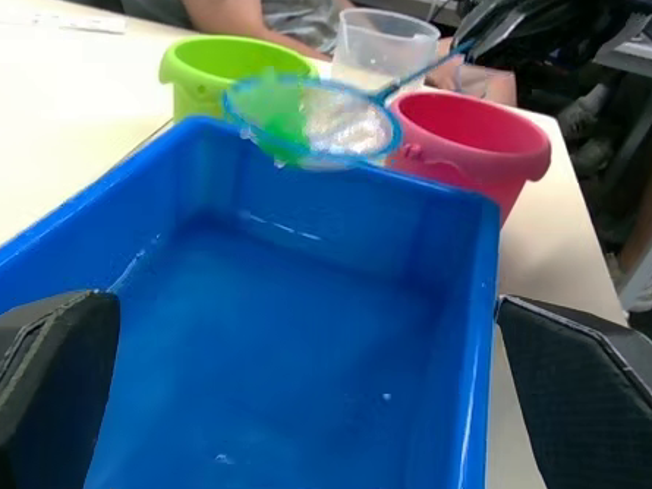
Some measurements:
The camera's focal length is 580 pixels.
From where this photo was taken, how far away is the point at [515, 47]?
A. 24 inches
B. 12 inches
B
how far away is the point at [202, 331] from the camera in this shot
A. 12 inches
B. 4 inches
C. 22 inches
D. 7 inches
A
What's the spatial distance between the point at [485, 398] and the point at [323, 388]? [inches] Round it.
4 inches.
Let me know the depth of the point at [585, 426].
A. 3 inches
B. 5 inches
A
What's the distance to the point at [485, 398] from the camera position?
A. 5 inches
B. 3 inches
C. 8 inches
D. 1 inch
C
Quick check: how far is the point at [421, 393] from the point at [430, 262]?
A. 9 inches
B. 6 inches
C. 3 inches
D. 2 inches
C
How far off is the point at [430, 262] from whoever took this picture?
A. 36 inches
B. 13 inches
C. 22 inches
B
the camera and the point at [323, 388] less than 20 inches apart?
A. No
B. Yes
B
